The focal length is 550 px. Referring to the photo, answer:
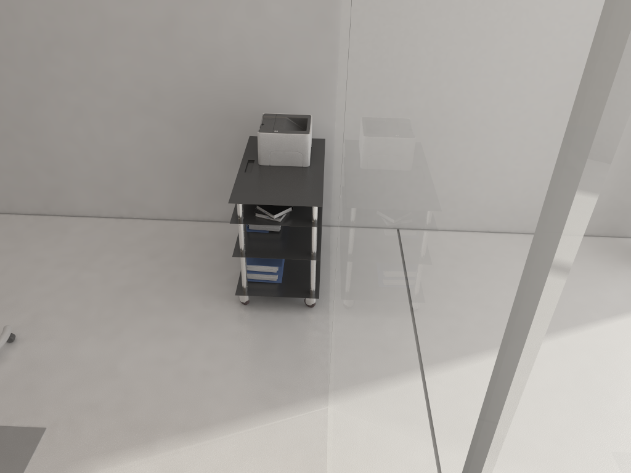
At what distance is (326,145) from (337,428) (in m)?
2.89

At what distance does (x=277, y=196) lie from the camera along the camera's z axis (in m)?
3.35

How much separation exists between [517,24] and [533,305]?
107 mm

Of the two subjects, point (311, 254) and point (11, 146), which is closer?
point (311, 254)

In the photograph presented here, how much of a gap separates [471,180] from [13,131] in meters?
4.74

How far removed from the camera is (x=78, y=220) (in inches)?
182

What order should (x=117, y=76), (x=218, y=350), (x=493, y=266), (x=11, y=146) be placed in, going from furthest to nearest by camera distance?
(x=11, y=146), (x=117, y=76), (x=218, y=350), (x=493, y=266)

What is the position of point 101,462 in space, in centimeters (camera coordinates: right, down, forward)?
(-109, 115, 279)

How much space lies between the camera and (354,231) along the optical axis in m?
1.20

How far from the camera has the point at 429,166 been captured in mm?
373

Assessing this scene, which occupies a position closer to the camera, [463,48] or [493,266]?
[493,266]

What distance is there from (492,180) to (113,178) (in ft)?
15.1

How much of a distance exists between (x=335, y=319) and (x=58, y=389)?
6.12 feet

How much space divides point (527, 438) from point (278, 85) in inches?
157

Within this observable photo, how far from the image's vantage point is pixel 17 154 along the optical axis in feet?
14.3

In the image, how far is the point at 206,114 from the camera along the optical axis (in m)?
4.13

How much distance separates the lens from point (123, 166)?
14.4 feet

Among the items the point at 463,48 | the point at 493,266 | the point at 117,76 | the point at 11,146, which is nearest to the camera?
the point at 493,266

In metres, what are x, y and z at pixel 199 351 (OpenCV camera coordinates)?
(-0.73, 0.72, 3.43)

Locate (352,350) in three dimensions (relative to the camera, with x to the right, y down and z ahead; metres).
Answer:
(0.08, 0.24, 1.13)

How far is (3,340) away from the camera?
10.9 feet

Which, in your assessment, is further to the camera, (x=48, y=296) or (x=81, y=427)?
(x=48, y=296)

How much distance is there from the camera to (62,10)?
3.74 metres
